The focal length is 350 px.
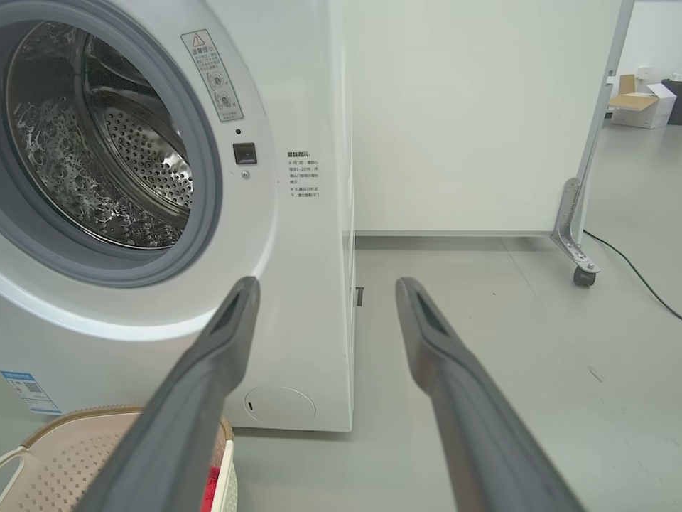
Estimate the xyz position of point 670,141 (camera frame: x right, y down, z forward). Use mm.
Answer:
(1905, -659, 2078)

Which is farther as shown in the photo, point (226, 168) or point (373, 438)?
point (373, 438)

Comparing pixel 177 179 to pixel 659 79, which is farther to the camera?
pixel 659 79

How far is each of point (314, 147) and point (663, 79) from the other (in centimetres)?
324.3

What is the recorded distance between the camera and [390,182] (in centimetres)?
94.0

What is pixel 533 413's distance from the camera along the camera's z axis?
0.59 m

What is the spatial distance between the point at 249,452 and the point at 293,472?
7.6cm

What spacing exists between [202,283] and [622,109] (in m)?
3.11

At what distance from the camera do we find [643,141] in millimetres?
2090

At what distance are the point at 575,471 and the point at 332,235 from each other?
1.635 feet

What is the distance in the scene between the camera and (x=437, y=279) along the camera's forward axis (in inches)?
36.77

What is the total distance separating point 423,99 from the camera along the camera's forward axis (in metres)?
0.82

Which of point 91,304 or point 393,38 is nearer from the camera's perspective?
point 91,304

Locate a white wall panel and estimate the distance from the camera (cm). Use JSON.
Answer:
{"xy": [469, 114], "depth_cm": 83.7}

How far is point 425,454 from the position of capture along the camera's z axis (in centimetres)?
53.0

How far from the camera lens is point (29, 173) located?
0.42 meters

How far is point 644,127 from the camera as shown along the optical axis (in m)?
2.40

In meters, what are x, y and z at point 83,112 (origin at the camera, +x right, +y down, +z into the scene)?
(-0.482, -0.269, 0.605)
